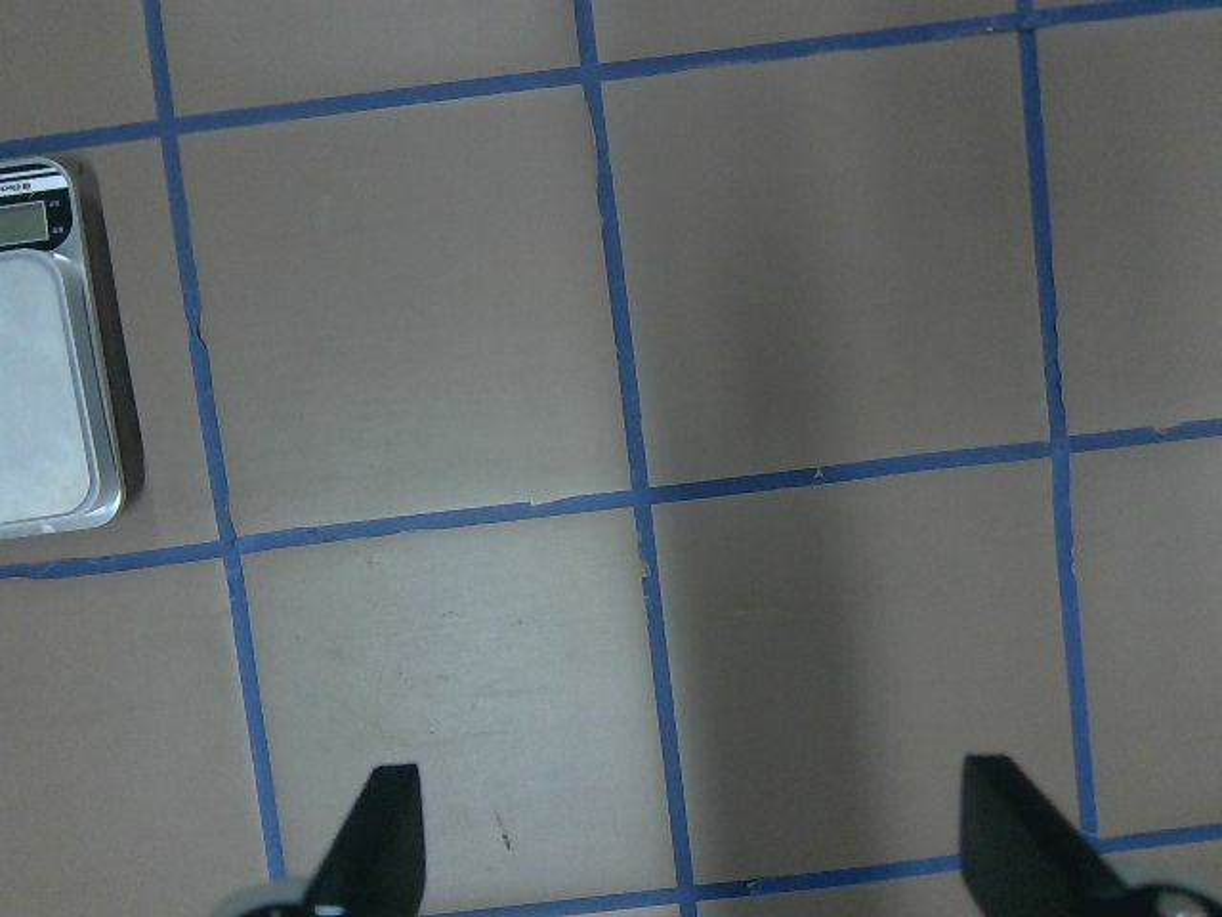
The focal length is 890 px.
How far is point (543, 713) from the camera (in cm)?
52.3
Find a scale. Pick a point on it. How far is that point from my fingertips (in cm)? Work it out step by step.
Where the fingertips would meet: pixel (684, 779), depth ≈ 16.0 cm
Scale: pixel (62, 472), depth ≈ 47.7 cm
Ahead = object depth − fingertip depth = 47.7 − 16.0 = 31.7 cm
Right of the fingertips ≈ -31.2 cm
Down from the fingertips ≈ -5.2 cm
Straight-line distance = √(ahead² + right² + down²) = √(31.7² + (-31.2)² + (-5.2)²) = 44.8 cm
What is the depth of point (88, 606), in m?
0.52
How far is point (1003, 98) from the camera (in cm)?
49.8
